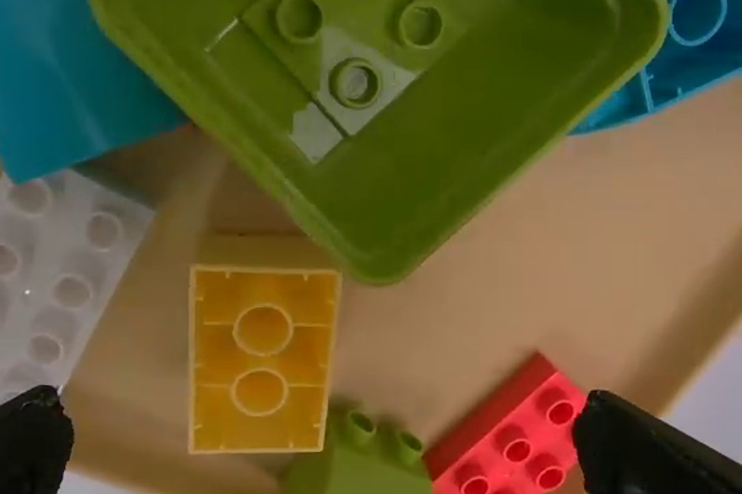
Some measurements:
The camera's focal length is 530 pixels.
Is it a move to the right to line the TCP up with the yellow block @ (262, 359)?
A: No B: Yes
A: No
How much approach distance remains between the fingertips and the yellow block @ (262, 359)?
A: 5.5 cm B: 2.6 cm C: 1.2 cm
B: 2.6 cm
